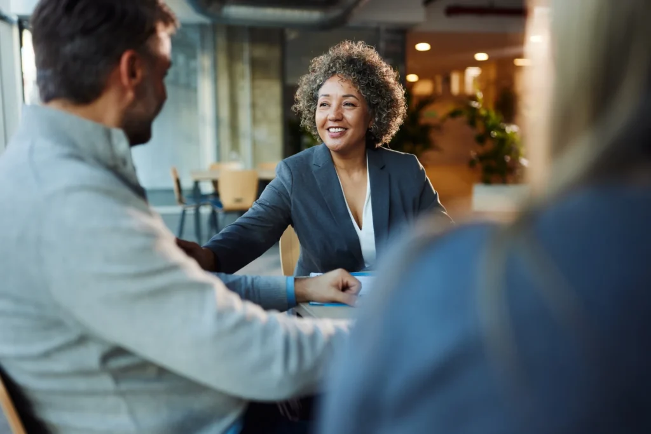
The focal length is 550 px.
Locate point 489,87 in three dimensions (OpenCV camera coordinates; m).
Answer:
(3.78, -2.99, 12.76)

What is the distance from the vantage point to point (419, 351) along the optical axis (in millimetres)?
417

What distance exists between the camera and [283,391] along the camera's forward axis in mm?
834

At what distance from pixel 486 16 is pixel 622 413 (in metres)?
11.0

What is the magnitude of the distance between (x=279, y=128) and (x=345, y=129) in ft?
20.6

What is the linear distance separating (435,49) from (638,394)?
11396mm

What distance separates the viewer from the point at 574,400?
40 cm

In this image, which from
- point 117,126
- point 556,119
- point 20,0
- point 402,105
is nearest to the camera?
point 556,119

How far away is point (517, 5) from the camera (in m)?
10.2

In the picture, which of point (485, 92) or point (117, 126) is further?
point (485, 92)

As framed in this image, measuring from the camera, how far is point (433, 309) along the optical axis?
1.37 ft

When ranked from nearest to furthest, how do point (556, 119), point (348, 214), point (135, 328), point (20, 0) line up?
point (556, 119)
point (135, 328)
point (348, 214)
point (20, 0)

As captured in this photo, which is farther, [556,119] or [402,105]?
[402,105]

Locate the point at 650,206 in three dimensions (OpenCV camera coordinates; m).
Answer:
(0.25, -0.01, 0.42)

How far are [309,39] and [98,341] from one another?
319 inches

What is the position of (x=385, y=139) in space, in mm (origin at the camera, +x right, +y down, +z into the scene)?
(262, -338, 2408)

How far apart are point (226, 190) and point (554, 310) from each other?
18.7 feet

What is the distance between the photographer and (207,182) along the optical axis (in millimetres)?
8016

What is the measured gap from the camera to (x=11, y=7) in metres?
6.63

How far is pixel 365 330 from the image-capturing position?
0.45m

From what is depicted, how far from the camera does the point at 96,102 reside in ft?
3.05

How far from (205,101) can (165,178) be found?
1274 millimetres
